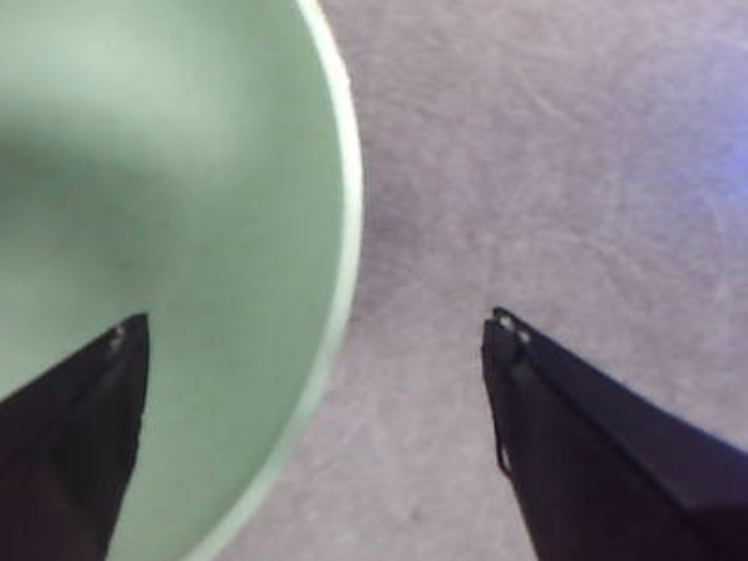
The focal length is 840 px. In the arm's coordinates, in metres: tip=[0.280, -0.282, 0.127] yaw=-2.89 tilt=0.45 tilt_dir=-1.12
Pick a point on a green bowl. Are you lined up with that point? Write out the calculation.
Green bowl: at (34, 104)
Going straight down, the gripper lands at: (325, 328)
Error right in the picture ≈ -0.086 m
Error up in the picture ≈ 0.054 m
Picture right, in the arm's axes = (cos(yaw), sin(yaw)) = (cos(-2.89), sin(-2.89)) = (-0.969, -0.249)
Picture up, in the arm's axes = (-sin(yaw), cos(yaw)) = (0.249, -0.969)
Move = error right × picture right + error up × picture up = -0.086 × (-0.969, -0.249) + 0.054 × (0.249, -0.969) = (0.097, -0.031) m
New position = tip + move = (0.280, -0.282) + (0.097, -0.031) = (0.377, -0.313) m
Distance to move = √(0.097² + (-0.031)²) = 0.102 m
Lined up (within 0.02 m)? 0.102 ≥ 0.02, so no
